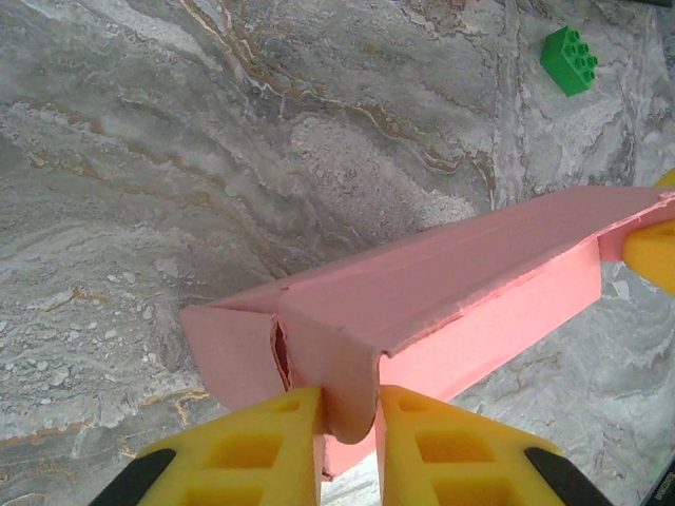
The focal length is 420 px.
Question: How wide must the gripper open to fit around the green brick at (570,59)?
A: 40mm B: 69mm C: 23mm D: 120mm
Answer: A

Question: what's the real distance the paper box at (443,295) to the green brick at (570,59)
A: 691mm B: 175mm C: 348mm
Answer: C

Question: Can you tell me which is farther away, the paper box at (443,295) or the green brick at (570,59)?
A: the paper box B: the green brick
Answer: B

